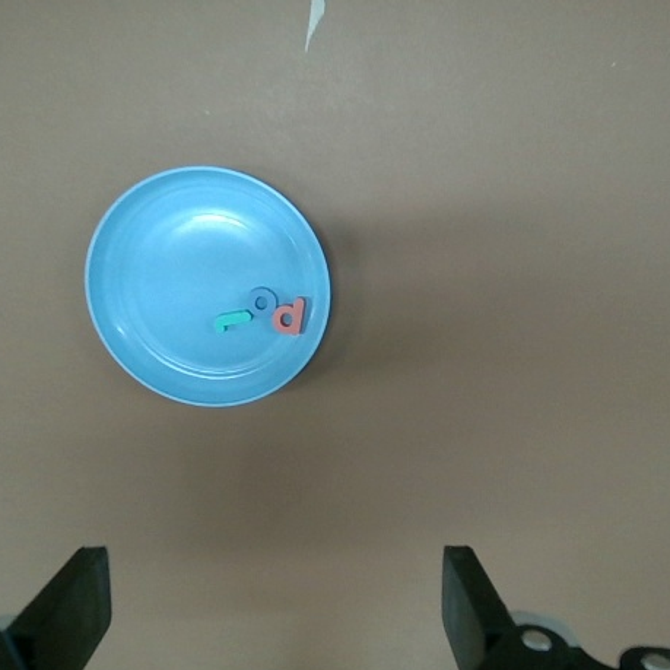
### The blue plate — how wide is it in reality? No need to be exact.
Approx. 0.20 m.

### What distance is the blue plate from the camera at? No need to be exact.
Approx. 0.47 m.

